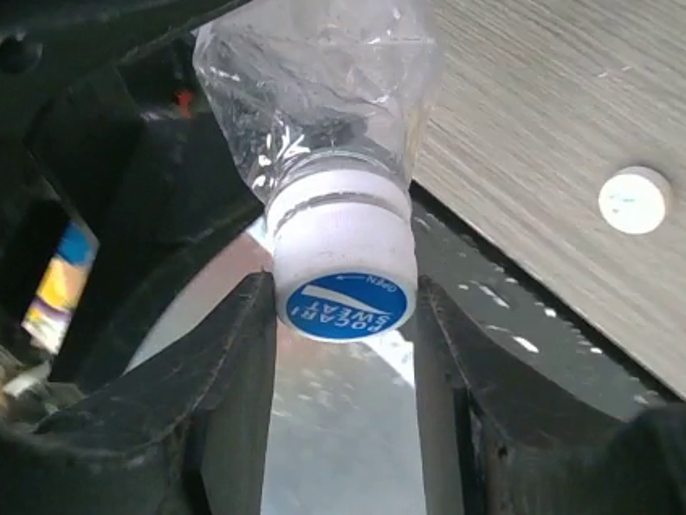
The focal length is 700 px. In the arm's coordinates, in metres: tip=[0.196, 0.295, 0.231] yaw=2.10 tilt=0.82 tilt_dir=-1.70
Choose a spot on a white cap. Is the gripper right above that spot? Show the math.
White cap: pixel (338, 216)
Spot straight below the gripper: (345, 290)
Gap right in the image ≈ 0.004 m
Gap up in the image ≈ 0.020 m
Image right, in the arm's axes = (cos(yaw), sin(yaw)) = (cos(2.10), sin(2.10)) = (-0.505, 0.863)
Image up, in the arm's axes = (-sin(yaw), cos(yaw)) = (-0.863, -0.505)
Move = gap right × image right + gap up × image up = 0.004 × (-0.505, 0.863) + 0.020 × (-0.863, -0.505) = (-0.019, -0.007) m
Target = tip + move = (0.196, 0.295) + (-0.019, -0.007) = (0.177, 0.288) m
Length of the move = √((-0.019)² + (-0.007)²) = 0.02025 m
Lined up (within 0.02 m)? 0.02025 ≥ 0.02, so no
